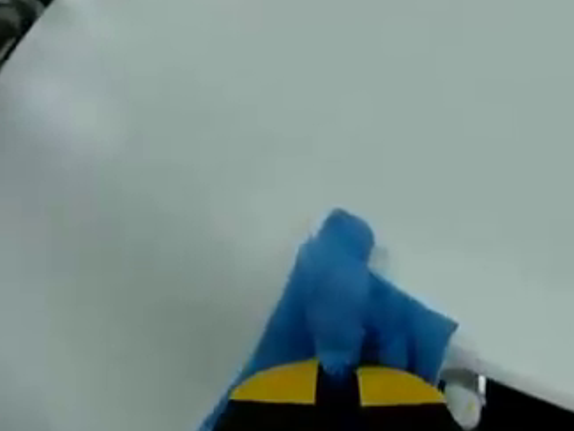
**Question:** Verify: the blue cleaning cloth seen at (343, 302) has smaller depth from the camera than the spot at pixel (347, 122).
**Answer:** Yes

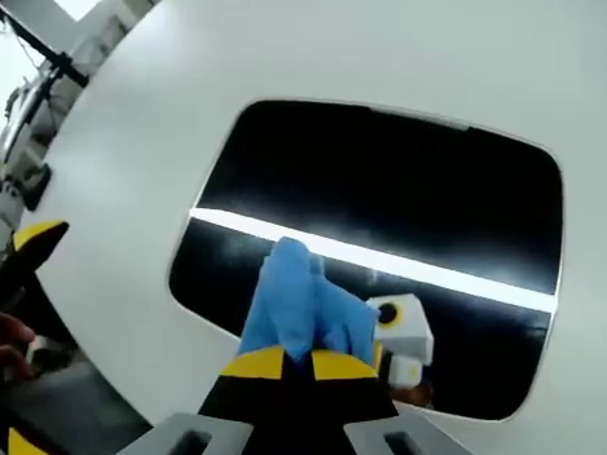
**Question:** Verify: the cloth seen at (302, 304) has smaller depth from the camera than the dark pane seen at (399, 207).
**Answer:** Yes

